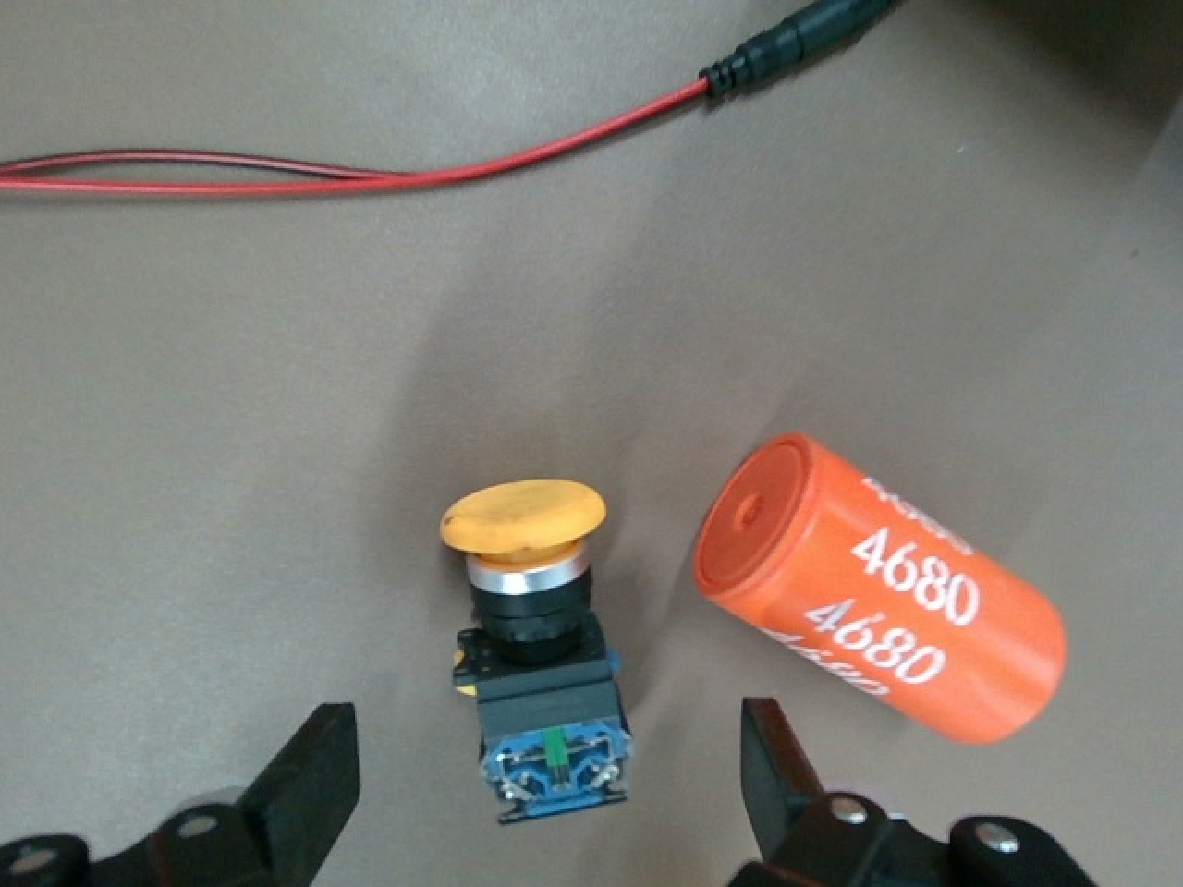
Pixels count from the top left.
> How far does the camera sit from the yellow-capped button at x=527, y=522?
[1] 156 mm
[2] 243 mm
1
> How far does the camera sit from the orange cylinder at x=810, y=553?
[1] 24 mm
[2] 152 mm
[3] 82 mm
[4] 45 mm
2
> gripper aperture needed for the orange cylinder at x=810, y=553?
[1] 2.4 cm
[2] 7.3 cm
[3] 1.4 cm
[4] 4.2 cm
4
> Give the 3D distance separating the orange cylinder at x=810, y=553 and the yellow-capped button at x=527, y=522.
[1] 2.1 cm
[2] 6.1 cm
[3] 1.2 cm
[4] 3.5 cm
2
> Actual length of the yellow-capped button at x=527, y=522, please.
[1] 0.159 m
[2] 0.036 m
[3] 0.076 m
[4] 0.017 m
2
